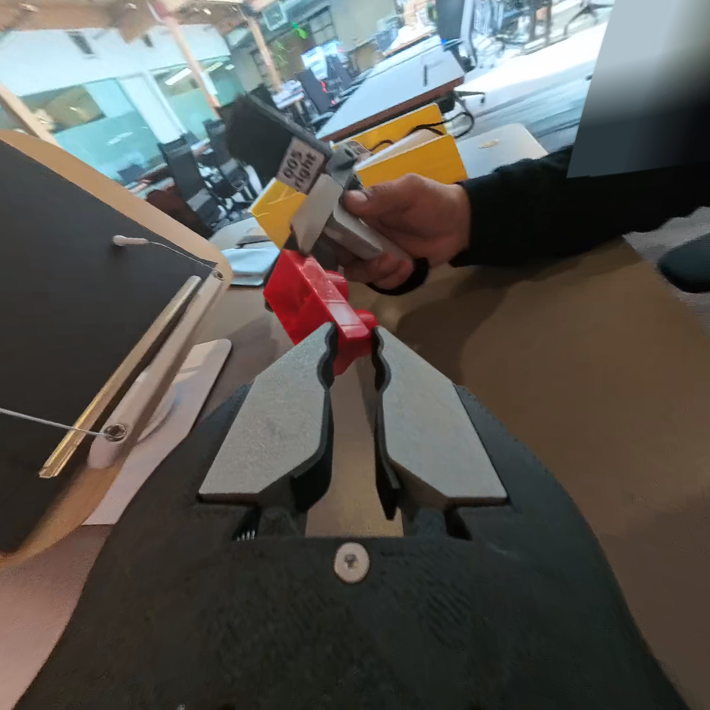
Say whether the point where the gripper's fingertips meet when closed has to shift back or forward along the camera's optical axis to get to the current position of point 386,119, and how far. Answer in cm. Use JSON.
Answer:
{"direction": "forward", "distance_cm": 129.7}

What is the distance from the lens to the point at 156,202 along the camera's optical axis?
2.361 meters

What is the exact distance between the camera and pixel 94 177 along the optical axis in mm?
313

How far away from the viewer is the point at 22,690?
194 mm

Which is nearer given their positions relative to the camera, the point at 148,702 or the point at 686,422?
the point at 148,702

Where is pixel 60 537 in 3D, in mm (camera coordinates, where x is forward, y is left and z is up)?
(165, 164, -101)

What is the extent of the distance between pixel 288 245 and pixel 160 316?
14.1 cm

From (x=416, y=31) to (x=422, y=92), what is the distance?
4.791 metres

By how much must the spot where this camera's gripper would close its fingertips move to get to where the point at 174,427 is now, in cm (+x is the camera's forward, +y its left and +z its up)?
(16.3, 19.1, -9.2)

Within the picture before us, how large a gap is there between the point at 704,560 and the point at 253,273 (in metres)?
0.561

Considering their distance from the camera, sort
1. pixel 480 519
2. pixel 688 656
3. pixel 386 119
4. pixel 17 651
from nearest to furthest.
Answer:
pixel 480 519, pixel 688 656, pixel 17 651, pixel 386 119

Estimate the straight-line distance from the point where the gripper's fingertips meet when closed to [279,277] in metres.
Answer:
0.049

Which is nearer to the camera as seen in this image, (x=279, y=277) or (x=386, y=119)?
(x=279, y=277)

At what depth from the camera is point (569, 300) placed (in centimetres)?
25.2

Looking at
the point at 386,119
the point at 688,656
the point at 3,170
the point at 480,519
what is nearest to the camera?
the point at 480,519

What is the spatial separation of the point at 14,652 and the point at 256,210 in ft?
1.609

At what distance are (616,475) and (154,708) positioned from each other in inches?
8.26

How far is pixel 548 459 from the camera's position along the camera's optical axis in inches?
7.02

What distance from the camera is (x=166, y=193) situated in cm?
230.9

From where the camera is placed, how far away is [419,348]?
0.905 ft

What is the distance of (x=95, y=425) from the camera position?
0.646ft

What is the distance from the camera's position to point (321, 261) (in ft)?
0.796

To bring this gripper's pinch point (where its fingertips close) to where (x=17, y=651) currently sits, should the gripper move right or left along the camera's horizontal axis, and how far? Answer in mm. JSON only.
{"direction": "left", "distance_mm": 242}

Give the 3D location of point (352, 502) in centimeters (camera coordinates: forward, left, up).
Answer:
(20.2, 0.2, -10.0)

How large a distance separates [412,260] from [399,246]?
0.021 meters

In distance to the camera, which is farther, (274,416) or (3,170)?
(3,170)

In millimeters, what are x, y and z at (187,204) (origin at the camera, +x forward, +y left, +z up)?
(2333, 1314, 1177)
